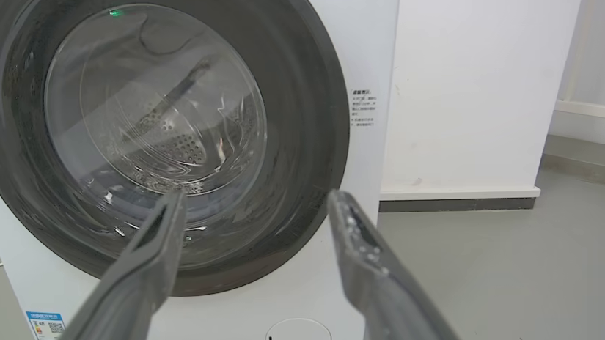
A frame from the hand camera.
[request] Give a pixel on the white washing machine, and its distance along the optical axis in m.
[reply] (232, 331), 0.620 m
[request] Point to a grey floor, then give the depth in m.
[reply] (554, 316), 0.831 m
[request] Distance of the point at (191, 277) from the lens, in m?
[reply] 0.512 m
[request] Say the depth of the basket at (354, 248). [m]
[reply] I can't spot any basket.
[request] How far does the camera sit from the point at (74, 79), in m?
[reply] 0.443 m
